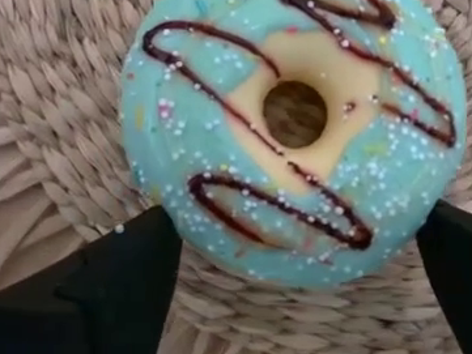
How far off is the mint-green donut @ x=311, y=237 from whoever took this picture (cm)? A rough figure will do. 8 cm
